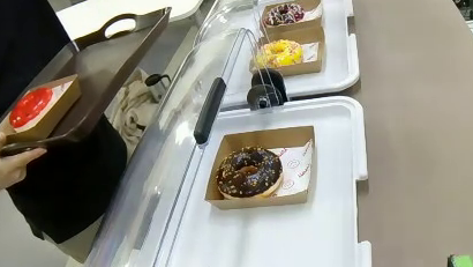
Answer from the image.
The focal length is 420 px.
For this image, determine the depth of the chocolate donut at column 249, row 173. The camera sees the chocolate donut at column 249, row 173 at a depth of 56.7 cm.
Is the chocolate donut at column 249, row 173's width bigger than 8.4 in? no
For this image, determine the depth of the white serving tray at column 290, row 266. Measured from the camera, the white serving tray at column 290, row 266 is 47.8 cm away.
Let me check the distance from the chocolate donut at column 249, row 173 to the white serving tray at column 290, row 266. A string stretched from the chocolate donut at column 249, row 173 to the white serving tray at column 290, row 266 would measure 14.8 cm.
